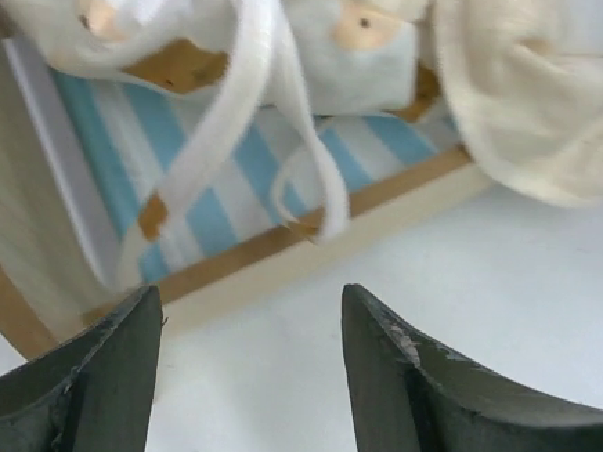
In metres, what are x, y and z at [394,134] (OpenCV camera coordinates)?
(0.051, -0.050, 0.303)

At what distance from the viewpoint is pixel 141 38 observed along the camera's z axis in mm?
162

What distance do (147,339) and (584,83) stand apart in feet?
0.72

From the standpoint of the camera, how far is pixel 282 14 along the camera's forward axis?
130 millimetres

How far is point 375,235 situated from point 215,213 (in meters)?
0.08

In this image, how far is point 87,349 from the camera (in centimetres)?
9.4

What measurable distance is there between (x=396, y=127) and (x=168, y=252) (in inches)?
5.63

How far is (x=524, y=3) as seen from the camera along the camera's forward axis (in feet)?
0.66

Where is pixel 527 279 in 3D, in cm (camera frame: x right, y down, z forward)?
(15.0, 3.6, 37.3)

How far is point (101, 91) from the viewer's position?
0.29 m

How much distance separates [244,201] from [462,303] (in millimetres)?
170

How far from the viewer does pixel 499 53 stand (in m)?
0.22

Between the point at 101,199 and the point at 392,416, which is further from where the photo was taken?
the point at 101,199

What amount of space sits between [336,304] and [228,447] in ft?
0.36

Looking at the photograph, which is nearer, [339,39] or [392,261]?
[339,39]

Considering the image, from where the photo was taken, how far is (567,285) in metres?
0.37

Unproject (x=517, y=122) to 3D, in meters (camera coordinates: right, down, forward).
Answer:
(0.100, -0.048, 0.258)

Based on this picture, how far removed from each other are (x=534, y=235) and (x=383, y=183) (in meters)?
0.18

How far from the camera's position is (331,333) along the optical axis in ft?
1.14

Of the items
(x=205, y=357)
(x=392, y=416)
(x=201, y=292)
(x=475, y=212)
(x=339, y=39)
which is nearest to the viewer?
(x=392, y=416)

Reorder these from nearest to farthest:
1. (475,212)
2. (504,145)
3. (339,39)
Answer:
1. (339,39)
2. (504,145)
3. (475,212)

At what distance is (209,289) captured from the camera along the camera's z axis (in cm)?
23.3

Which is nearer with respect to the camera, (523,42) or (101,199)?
(523,42)
